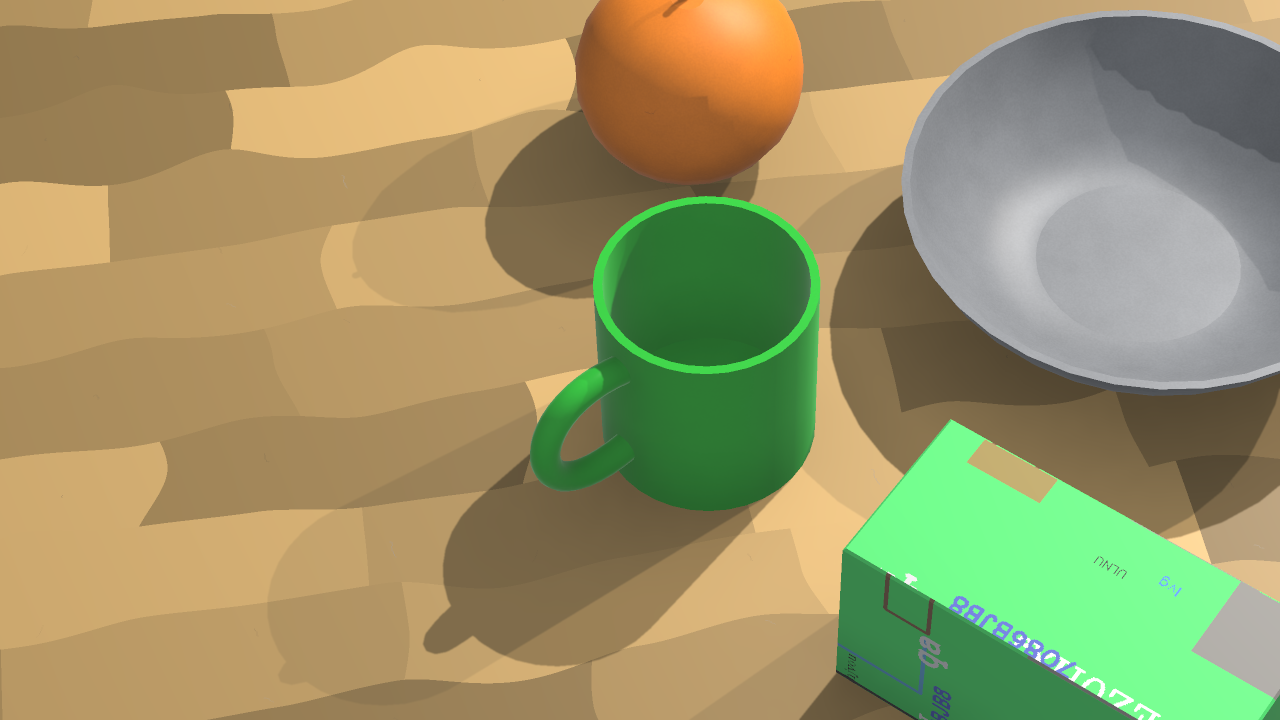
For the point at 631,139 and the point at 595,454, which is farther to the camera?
the point at 631,139

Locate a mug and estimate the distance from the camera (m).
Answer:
(696, 314), 0.965 m

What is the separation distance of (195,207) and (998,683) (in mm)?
360

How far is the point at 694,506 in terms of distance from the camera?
936 mm

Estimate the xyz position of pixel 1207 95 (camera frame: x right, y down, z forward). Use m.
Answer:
(0.204, -0.095, 1.013)

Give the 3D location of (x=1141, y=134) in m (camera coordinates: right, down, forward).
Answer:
(0.182, -0.082, 1.019)

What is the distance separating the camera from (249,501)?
94.4cm

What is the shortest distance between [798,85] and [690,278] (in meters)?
0.09

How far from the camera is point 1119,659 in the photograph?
32.07 inches

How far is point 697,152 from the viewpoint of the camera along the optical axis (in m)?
0.98

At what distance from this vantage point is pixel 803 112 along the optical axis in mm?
1043

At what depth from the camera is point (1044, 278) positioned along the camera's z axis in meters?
0.99

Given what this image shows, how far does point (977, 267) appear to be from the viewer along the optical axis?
3.215 ft

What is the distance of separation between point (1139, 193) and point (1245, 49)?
6.3 cm

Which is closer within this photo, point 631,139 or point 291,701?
point 291,701

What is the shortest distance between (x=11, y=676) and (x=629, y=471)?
8.34 inches

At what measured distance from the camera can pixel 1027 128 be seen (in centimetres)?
101.3

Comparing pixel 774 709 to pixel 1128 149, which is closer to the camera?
pixel 774 709
